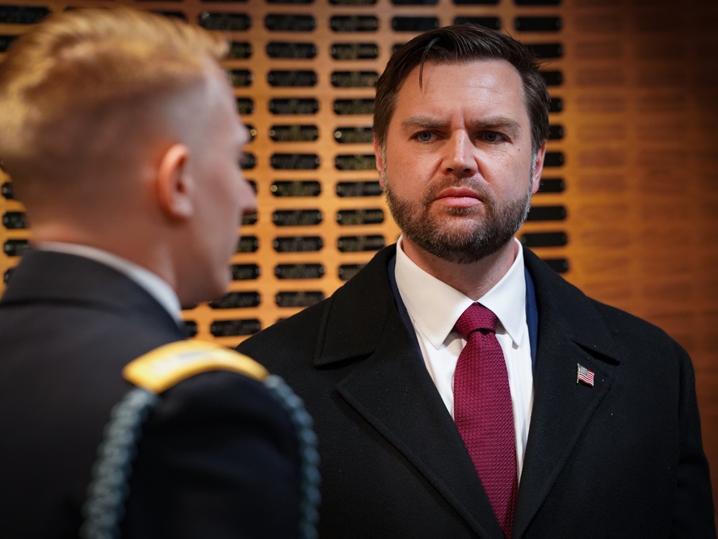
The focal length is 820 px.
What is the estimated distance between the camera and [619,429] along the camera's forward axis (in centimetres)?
192

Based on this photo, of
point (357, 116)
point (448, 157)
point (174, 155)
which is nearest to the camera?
point (174, 155)

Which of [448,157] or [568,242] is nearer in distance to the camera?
[448,157]

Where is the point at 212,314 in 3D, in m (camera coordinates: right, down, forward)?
(-0.61, 0.19, 3.44)

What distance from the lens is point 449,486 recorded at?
5.67 ft

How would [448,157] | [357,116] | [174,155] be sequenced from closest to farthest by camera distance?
[174,155], [448,157], [357,116]

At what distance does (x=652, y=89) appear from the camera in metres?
3.63

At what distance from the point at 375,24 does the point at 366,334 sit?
194 cm

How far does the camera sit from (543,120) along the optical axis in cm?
225

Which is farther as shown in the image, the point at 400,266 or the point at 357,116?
the point at 357,116

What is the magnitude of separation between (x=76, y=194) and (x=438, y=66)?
1.33 metres

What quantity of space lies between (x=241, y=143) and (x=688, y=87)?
3095 mm

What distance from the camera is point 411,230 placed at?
2006 millimetres

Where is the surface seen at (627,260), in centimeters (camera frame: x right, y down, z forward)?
(118, -4, 360)

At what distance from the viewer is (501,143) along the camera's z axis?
204 centimetres

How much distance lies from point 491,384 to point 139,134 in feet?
3.73

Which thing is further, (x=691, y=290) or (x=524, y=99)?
(x=691, y=290)

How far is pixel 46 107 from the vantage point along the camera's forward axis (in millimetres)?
914

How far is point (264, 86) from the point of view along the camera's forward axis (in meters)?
3.46

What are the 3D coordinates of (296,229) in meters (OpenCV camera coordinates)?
(-0.26, -0.17, 3.47)

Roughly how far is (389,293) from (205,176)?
1.09m

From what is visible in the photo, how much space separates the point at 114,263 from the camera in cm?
94

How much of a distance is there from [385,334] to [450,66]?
694mm
